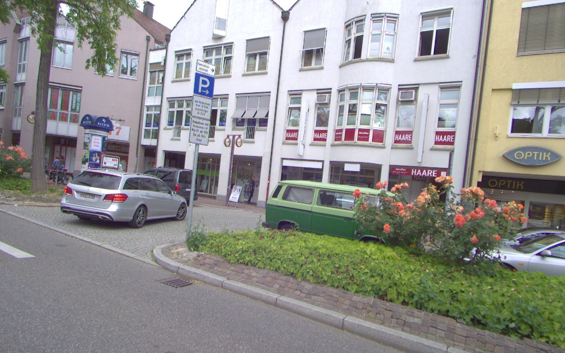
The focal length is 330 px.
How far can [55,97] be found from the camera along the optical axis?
26.5m

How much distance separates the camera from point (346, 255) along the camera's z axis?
5487mm

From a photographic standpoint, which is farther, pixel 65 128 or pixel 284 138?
pixel 65 128

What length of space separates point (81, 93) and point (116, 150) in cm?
553

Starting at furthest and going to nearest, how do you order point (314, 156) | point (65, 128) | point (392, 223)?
1. point (65, 128)
2. point (314, 156)
3. point (392, 223)

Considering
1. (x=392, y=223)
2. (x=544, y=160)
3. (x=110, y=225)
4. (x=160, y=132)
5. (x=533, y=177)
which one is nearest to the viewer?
(x=392, y=223)

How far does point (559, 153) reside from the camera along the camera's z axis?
13693 mm

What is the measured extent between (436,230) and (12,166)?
1541 cm

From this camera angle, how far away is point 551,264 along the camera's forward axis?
276 inches

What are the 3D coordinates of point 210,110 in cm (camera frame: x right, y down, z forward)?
(-145, -128, 662)

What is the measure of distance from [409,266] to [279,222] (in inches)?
201

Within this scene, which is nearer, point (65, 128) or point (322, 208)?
point (322, 208)

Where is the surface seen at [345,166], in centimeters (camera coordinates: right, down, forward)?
(386, -59, 2048)

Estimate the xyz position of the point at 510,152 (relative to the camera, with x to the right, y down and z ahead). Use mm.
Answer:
(9611, -939, 14287)

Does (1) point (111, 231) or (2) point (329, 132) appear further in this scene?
(2) point (329, 132)

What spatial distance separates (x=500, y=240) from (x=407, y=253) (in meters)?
1.60

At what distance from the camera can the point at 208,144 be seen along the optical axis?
6548 mm

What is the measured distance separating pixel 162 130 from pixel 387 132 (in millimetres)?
16452

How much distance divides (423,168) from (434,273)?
42.9 ft

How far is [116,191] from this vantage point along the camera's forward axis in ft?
26.7

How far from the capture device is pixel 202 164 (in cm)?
2608

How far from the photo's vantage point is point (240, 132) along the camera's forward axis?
838 inches

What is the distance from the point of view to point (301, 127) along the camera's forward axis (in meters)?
18.6
